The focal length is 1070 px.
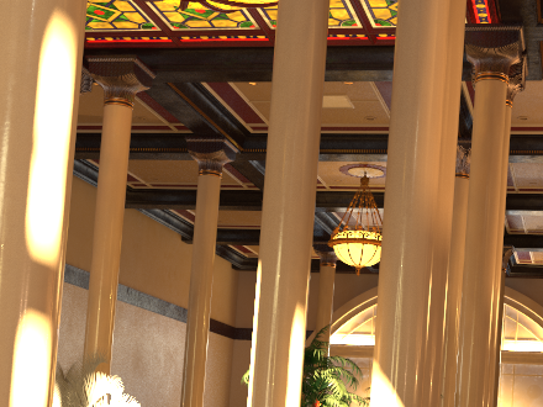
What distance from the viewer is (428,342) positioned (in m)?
7.56

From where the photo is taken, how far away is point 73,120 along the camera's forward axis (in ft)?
13.2

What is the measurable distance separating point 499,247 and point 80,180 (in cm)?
1103

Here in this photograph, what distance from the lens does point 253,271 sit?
30435 mm

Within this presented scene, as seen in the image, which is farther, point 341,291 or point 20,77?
point 341,291

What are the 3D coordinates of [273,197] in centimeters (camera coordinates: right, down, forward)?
(1, -3, 724)

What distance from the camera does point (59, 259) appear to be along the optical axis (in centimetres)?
391

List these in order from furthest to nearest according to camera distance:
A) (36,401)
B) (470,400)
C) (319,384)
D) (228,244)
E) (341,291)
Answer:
(341,291)
(228,244)
(470,400)
(319,384)
(36,401)

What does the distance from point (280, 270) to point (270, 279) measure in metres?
0.09

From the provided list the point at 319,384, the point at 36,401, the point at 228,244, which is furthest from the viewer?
the point at 228,244

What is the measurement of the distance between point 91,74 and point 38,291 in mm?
10629

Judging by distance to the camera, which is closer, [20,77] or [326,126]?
[20,77]

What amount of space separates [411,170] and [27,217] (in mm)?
3621

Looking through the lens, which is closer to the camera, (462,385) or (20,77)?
(20,77)

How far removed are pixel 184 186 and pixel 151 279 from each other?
131 inches

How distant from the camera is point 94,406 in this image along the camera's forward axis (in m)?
13.0

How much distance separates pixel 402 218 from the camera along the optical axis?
22.8ft

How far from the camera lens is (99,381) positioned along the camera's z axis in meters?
13.0

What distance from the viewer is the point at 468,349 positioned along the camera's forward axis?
11.3 m

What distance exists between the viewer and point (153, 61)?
14543mm

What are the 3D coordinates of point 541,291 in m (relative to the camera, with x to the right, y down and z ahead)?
(7.18, 2.29, 28.05)

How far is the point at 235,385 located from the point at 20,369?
86.9 ft

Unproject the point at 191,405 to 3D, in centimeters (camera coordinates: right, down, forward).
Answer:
(-120, 310, 1653)
